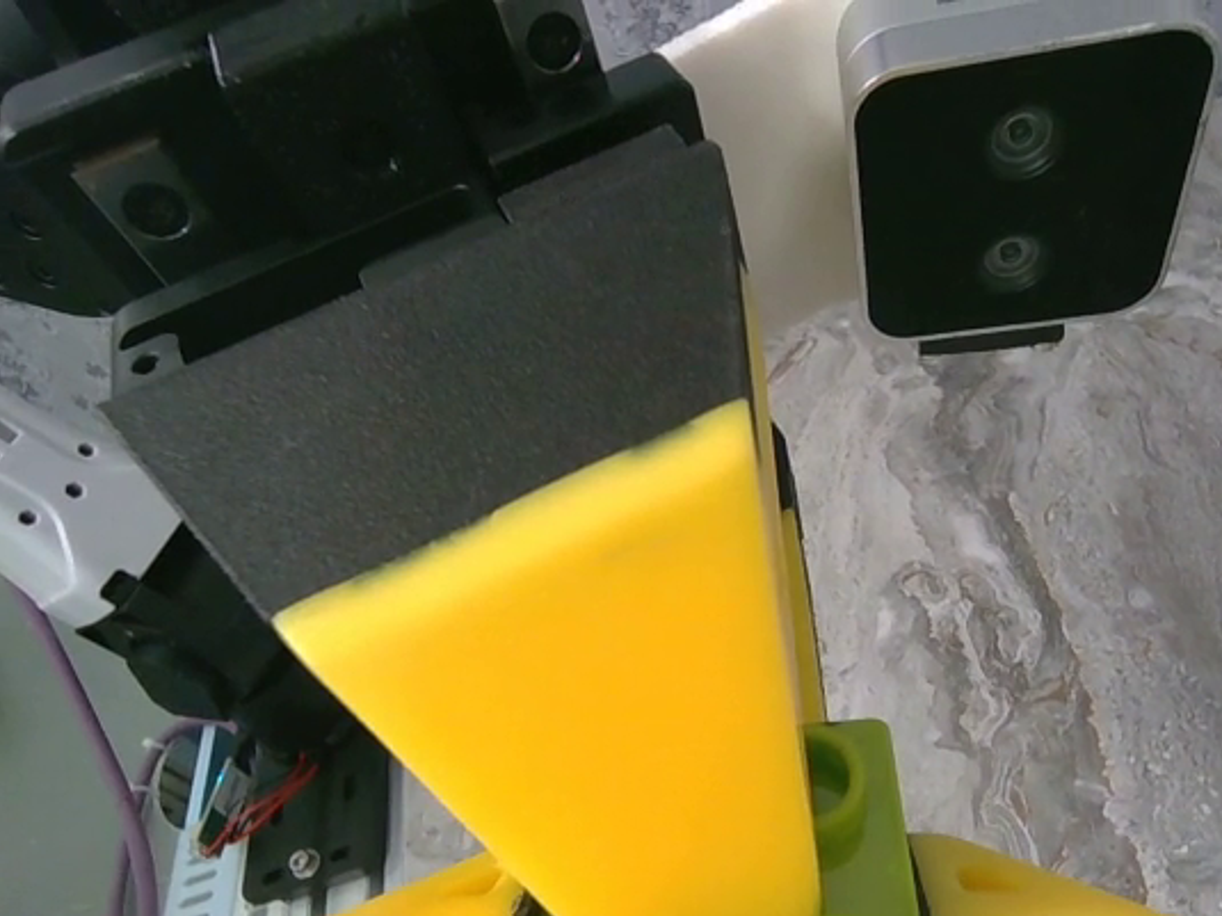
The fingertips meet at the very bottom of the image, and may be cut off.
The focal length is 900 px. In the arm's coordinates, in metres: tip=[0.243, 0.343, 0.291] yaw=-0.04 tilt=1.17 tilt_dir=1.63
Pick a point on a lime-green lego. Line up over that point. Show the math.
Lime-green lego: at (871, 903)
Spot straight below the gripper: (734, 886)
Offset right in the image ≈ 0.015 m
Offset up in the image ≈ -0.009 m
Image right, in the arm's axes = (cos(yaw), sin(yaw)) = (cos(-0.04), sin(-0.04)) = (0.999, -0.040)
Image up, in the arm's axes = (-sin(yaw), cos(yaw)) = (0.040, 0.999)
Move = offset right × image right + offset up × image up = 0.015 × (0.999, -0.040) + (-0.009) × (0.040, 0.999) = (0.015, -0.010) m
New position = tip + move = (0.243, 0.343) + (0.015, -0.010) = (0.258, 0.333) m
Length of the move = √(0.015² + (-0.010)²) = 0.018 m
Lined up before moving (within 0.02 m)? 0.018 < 0.02, so yes
